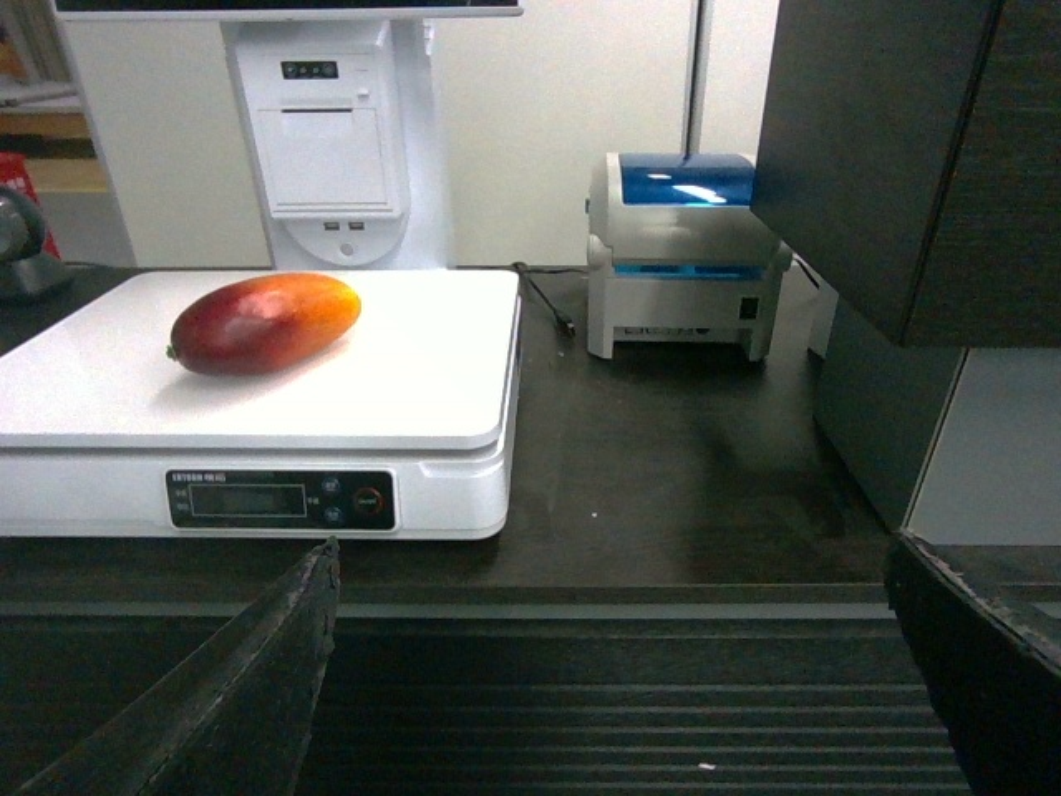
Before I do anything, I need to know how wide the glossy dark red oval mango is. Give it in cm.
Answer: Just about 6.0 centimeters.
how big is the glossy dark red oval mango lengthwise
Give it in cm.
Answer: Estimated 11.5 centimeters.
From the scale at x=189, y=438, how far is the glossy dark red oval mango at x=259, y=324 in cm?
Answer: ~7.8 centimeters
